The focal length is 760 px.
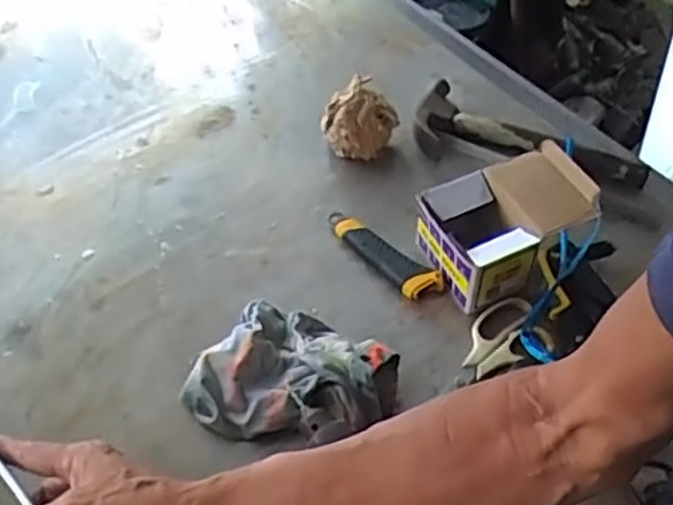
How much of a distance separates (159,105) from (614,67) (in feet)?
5.104

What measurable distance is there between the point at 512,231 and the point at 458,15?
1.264 meters

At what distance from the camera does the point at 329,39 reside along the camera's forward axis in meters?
1.152

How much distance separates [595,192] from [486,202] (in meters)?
0.112

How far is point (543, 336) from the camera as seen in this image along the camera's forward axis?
762 millimetres

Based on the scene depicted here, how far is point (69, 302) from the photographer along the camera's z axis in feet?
2.637

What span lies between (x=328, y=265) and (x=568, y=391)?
438 millimetres

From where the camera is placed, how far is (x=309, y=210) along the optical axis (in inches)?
35.13

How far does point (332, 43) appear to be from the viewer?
45.15 inches

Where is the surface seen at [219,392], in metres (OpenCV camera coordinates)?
(-0.106, 0.128, 0.704)

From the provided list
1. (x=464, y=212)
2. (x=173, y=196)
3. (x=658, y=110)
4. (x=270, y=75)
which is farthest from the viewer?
(x=658, y=110)

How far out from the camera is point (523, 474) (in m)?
0.438

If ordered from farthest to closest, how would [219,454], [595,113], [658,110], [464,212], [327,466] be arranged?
[595,113], [658,110], [464,212], [219,454], [327,466]

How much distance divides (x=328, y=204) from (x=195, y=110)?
0.230 metres

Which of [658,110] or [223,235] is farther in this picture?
[658,110]

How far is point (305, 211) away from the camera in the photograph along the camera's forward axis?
89.1 centimetres

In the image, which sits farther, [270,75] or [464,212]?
[270,75]

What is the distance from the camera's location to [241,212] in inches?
34.92

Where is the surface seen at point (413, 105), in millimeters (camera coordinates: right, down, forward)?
(97, -187, 957)

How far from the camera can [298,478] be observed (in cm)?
46.8

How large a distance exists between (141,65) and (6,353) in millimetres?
464

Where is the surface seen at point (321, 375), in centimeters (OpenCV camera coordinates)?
(-1.3, 11.1, 69.4)

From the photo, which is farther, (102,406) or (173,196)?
(173,196)
